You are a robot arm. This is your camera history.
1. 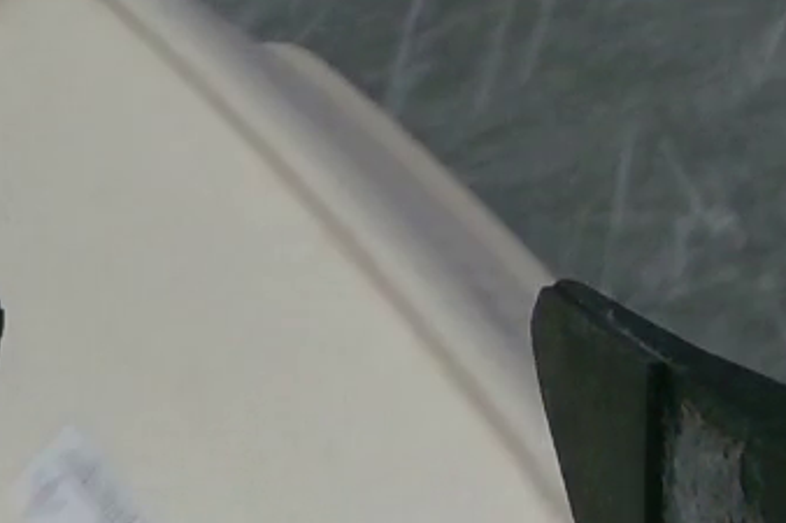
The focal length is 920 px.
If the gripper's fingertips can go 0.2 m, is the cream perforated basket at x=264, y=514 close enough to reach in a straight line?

yes

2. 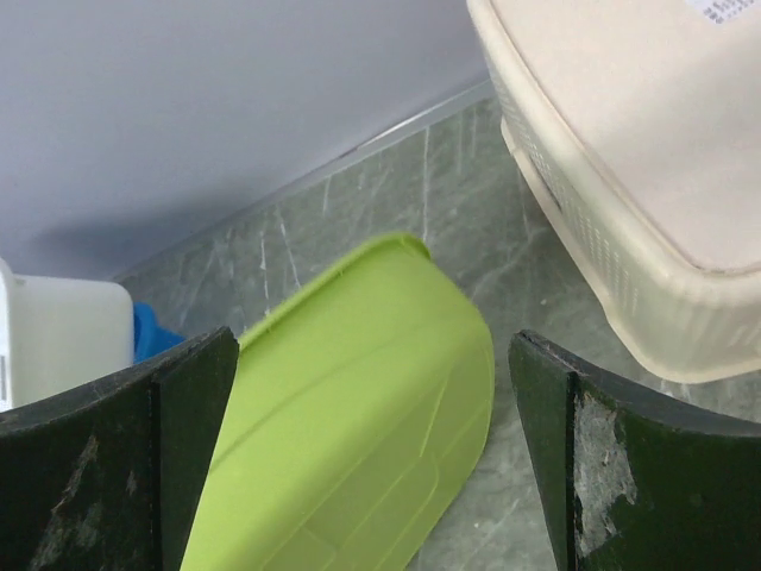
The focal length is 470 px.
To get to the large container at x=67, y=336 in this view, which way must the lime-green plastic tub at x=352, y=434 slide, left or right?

left

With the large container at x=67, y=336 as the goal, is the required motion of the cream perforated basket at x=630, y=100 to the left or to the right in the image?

left

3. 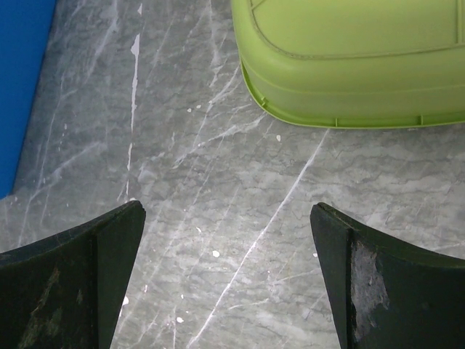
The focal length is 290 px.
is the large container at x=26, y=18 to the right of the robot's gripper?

no

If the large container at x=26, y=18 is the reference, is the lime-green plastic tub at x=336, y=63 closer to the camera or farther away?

closer

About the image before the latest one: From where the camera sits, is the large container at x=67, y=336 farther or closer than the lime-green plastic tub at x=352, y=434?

farther

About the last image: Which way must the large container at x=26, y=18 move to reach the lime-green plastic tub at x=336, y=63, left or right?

right

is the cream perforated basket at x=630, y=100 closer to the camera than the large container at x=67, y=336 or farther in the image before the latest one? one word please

closer

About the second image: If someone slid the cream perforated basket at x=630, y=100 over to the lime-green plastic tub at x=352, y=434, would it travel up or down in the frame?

down

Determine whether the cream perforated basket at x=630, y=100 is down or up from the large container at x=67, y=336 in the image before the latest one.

up

